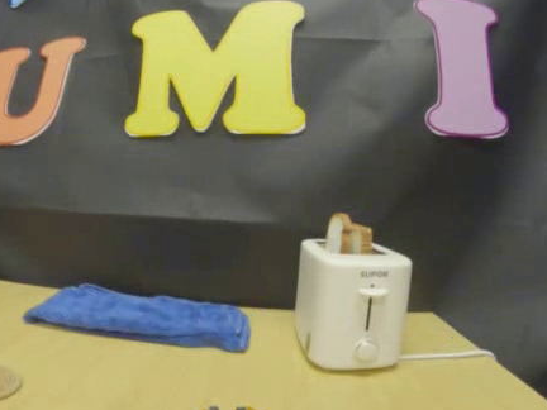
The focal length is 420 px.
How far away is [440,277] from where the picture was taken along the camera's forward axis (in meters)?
0.692

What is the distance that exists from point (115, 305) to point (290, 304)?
0.314 metres

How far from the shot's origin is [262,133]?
719 mm

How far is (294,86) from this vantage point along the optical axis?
70.6 centimetres

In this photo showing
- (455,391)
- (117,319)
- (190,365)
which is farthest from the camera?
(117,319)

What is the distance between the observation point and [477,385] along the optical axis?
0.417 meters

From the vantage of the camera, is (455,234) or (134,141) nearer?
(455,234)

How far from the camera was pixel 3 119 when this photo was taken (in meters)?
0.798

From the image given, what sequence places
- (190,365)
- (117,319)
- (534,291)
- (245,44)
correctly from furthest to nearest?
(245,44)
(534,291)
(117,319)
(190,365)

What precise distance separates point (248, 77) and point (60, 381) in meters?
0.642

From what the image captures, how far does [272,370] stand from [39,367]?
0.301 m

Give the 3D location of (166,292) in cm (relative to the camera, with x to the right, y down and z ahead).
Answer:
(-20.5, 19.1, 73.9)

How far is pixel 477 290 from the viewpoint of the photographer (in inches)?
25.84

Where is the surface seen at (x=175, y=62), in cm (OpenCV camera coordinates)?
(-19.1, -33.0, 75.3)

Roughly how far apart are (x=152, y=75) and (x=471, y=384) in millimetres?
820

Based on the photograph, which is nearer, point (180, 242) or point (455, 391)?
point (455, 391)

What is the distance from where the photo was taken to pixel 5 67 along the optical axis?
81.4 centimetres

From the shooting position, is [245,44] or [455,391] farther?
[245,44]

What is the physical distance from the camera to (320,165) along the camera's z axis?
692 millimetres

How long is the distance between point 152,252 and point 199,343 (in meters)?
0.261

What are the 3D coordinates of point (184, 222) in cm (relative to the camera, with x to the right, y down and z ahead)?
(-16.4, 3.5, 72.9)

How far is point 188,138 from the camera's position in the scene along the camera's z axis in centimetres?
74.3

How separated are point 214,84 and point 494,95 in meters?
0.515
